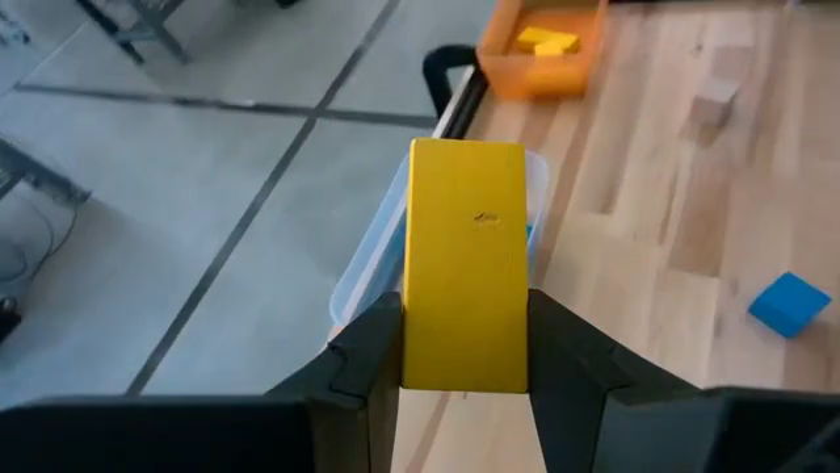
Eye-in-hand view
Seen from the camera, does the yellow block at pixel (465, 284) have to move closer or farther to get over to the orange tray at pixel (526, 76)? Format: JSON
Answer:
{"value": "farther"}
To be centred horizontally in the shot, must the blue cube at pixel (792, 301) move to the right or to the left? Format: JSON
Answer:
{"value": "left"}
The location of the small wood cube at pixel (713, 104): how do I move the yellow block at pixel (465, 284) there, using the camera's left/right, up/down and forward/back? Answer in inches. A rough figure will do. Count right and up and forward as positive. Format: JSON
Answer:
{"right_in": 11, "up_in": 6, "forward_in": 12}
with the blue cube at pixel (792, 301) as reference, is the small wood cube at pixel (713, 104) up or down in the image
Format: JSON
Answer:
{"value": "up"}
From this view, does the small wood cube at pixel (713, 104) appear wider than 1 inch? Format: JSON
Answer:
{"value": true}
